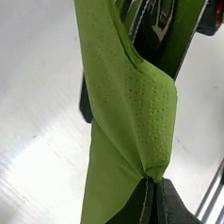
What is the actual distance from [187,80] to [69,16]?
0.177 metres

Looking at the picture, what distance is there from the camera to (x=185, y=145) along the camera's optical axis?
1.449 feet

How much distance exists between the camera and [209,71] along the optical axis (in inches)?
19.18

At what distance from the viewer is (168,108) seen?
130mm

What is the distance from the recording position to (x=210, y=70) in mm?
489

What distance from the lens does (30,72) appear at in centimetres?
31.3

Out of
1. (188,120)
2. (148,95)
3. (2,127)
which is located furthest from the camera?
(188,120)

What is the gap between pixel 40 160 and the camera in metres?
0.312

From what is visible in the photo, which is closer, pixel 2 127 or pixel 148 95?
pixel 148 95

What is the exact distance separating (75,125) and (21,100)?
0.055m

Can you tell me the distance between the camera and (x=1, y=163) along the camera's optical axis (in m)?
0.290

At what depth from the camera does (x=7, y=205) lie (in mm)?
290

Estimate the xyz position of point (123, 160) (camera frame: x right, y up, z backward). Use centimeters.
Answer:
(0.5, -1.9, -14.6)

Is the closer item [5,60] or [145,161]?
[145,161]

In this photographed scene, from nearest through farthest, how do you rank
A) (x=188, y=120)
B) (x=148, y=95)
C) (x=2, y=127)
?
(x=148, y=95) < (x=2, y=127) < (x=188, y=120)

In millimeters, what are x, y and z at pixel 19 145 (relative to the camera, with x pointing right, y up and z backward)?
(-72, -27, -301)

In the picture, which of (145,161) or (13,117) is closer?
(145,161)

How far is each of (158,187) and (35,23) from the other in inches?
9.01

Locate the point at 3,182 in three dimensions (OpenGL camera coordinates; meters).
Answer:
(-0.082, -0.054, -0.289)

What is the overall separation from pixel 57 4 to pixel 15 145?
12.8cm

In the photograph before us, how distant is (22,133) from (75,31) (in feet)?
0.348

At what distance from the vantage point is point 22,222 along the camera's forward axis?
11.68 inches

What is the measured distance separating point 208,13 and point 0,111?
17.3 cm
